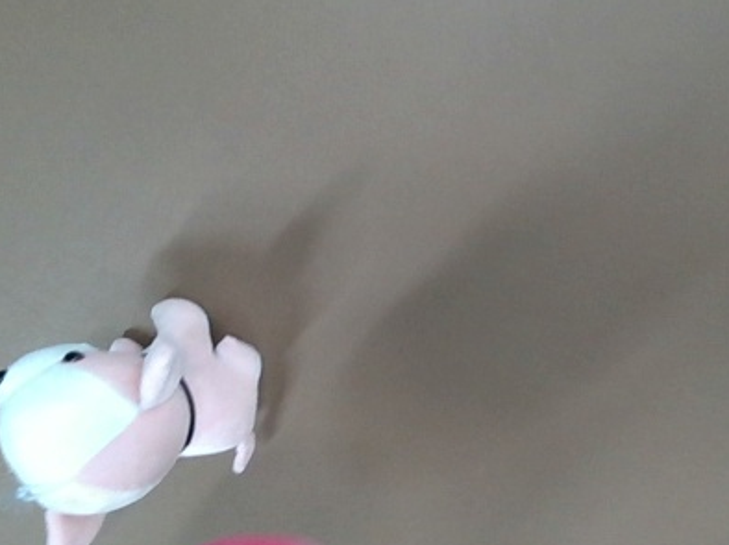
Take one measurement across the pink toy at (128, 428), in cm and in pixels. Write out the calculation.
Real size ≈ 17.6 cm
Endpoints: (16, 472), (257, 378)
Apparent size = √((257 − 16)² + (472 − 378)²) = 259 px
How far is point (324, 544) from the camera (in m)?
0.651
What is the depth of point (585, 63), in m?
0.508
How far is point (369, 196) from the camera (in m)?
0.535
